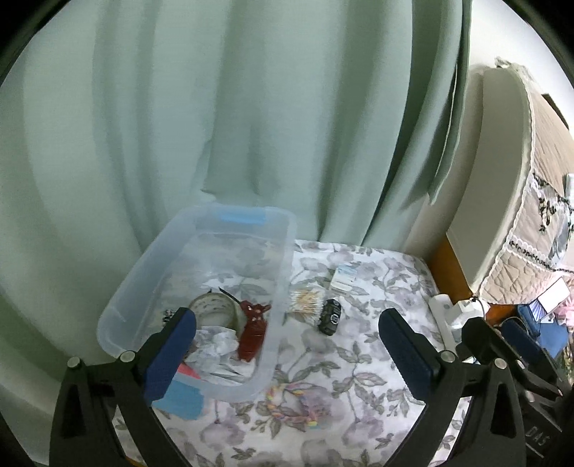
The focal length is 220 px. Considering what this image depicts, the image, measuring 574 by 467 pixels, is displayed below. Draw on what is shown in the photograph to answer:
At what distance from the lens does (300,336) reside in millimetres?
367

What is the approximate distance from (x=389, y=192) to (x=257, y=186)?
0.28 metres

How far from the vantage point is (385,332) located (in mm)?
96

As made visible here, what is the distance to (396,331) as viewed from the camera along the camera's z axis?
3.37 inches

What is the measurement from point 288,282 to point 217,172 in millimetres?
327

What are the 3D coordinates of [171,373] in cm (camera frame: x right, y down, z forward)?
(-4.8, 5.2, 7.2)

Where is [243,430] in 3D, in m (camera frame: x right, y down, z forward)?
(-0.060, 0.264, 0.233)

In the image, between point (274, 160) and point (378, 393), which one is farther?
point (274, 160)

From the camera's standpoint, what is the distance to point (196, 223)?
0.39m

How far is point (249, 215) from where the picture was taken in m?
0.38

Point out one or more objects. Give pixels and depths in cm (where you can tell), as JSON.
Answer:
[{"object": "clear plastic container", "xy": [284, 258]}, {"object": "tape roll", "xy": [214, 305], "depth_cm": 37.9}, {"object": "red-brown hair clip", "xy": [253, 332], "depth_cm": 30.9}, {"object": "green curtain", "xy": [251, 125], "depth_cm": 35.5}]

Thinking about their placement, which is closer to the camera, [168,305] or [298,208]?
[168,305]

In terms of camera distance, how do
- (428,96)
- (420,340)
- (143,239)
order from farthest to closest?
1. (143,239)
2. (428,96)
3. (420,340)

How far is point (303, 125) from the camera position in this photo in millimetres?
368

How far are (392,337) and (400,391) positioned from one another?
0.31m

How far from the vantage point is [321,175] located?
1.502ft

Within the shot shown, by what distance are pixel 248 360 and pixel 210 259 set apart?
28.0 centimetres

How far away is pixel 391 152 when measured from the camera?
1.156 feet
